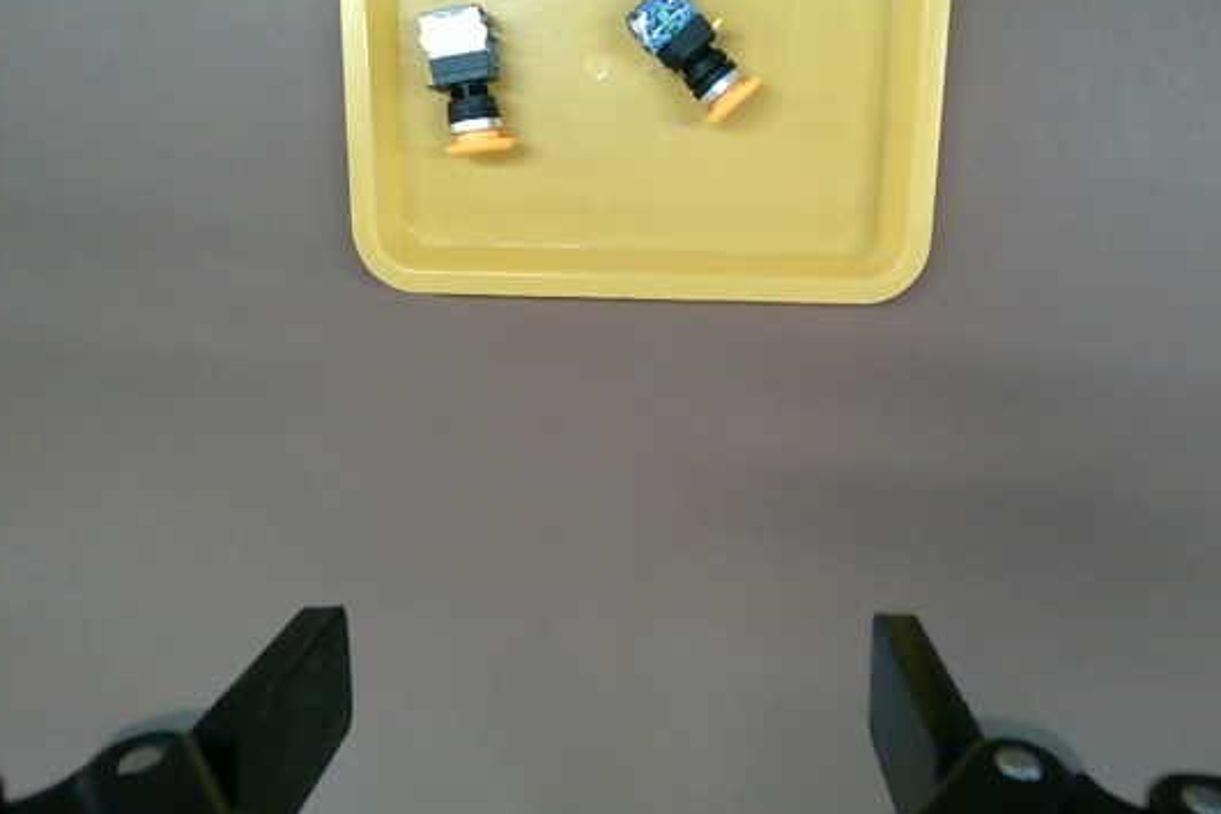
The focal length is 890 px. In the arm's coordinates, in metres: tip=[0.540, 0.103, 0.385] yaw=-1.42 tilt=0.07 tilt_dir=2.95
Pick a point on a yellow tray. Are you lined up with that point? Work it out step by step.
Yellow tray: pixel (649, 279)
Where the gripper would land: (667, 295)
Gap right in the picture ≈ -0.011 m
Gap up in the picture ≈ 0.010 m
Picture right, in the arm's axes = (cos(yaw), sin(yaw)) = (cos(-1.42), sin(-1.42)) = (0.150, -0.989)
Picture up, in the arm's axes = (-sin(yaw), cos(yaw)) = (0.989, 0.150)
Move = gap right · picture right + gap up · picture up = -0.011 · (0.150, -0.989) + 0.010 · (0.989, 0.150) = (0.008, 0.012) m
New position = tip + move = (0.540, 0.103) + (0.008, 0.012) = (0.548, 0.115) m
Length of the move = √(0.008² + 0.012²) = 0.014 m
Lined up (within 0.02 m)? 0.014 < 0.02, so yes
